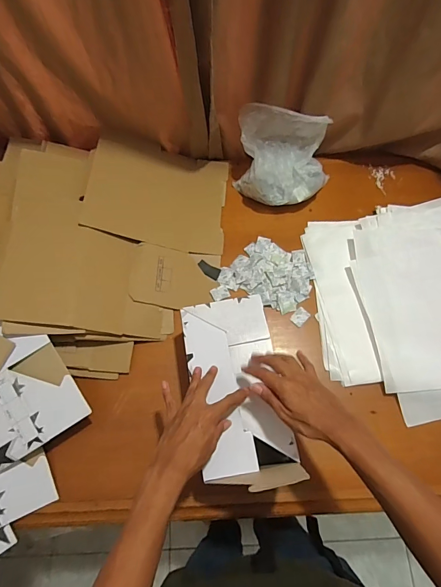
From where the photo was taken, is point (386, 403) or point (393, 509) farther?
point (386, 403)

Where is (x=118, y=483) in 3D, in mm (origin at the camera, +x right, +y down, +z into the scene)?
(-186, 346, 653)

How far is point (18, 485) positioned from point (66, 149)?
0.677 m

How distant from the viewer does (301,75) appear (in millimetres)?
709

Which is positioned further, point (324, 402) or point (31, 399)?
point (31, 399)

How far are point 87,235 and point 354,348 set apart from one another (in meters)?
0.588

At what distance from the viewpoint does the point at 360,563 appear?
1.215 m

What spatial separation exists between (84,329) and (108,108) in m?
0.468

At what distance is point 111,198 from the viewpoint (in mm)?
793

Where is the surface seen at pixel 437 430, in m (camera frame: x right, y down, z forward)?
(0.398, 0.252, 0.661)

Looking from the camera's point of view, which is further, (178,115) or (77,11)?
(178,115)

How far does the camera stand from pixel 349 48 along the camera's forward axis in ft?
2.161

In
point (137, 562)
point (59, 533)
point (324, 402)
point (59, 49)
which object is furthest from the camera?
point (59, 533)

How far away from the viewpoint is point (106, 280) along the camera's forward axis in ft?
2.408

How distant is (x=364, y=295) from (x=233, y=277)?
0.276m

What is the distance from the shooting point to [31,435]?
616 millimetres

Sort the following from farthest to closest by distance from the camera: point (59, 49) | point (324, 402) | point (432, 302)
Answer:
1. point (432, 302)
2. point (59, 49)
3. point (324, 402)

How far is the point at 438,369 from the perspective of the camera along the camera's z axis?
69.0 centimetres

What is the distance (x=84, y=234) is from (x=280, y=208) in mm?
448

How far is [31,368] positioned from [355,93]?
830mm

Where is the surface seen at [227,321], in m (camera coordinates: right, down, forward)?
(0.013, 0.048, 0.624)

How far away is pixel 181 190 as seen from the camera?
86.5 centimetres

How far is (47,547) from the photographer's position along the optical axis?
128.3 cm
